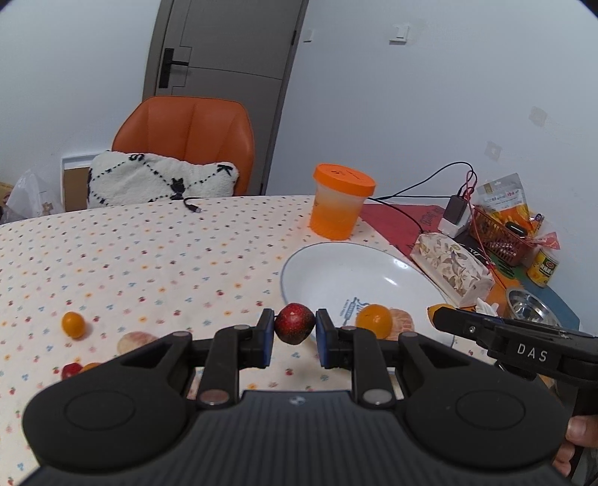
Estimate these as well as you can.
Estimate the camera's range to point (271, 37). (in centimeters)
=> approximately 134.5 centimeters
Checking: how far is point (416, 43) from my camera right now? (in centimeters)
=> approximately 80.0 centimeters
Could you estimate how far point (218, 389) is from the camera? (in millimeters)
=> approximately 64 millimeters
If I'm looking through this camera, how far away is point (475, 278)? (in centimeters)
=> approximately 35.2 centimeters
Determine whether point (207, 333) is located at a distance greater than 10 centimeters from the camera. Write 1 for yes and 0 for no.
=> 1
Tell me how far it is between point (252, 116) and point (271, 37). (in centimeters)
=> approximately 54.8 centimeters
